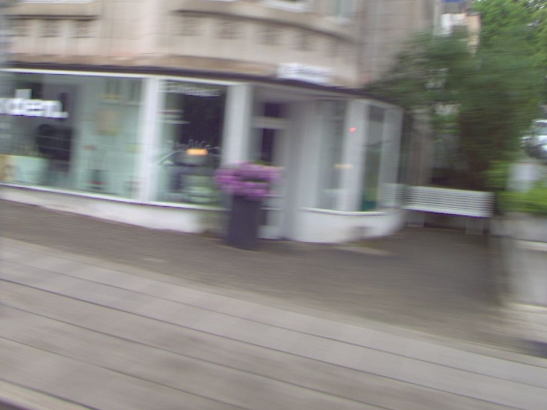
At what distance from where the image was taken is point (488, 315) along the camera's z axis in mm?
6660

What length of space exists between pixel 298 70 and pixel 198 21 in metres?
1.80

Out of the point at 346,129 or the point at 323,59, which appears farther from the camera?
the point at 346,129

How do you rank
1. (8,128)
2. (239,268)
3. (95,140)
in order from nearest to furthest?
(239,268), (95,140), (8,128)

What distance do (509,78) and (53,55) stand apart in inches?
319

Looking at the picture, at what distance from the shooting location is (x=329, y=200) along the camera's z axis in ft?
35.1

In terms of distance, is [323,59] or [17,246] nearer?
[17,246]

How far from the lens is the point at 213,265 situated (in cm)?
745

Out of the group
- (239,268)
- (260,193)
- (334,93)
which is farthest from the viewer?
(334,93)

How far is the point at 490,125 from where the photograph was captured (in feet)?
42.9

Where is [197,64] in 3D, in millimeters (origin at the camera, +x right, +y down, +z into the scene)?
(-1208, -2130, 9461)

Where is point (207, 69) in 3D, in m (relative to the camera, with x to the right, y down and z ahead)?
(-1.05, -2.06, 9.49)

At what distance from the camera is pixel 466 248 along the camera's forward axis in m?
11.6

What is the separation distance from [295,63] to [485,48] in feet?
12.2

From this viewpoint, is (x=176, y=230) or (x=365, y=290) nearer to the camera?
(x=365, y=290)

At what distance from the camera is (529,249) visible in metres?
7.12

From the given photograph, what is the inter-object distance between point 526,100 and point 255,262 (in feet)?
25.3

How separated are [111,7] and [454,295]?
23.3ft

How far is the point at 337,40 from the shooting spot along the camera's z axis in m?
10.5

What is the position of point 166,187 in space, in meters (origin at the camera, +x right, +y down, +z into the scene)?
(-1.72, -0.26, 9.74)

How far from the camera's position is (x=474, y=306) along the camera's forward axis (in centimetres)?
701

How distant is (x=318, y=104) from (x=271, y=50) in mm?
1148

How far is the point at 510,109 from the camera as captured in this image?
41.5 ft
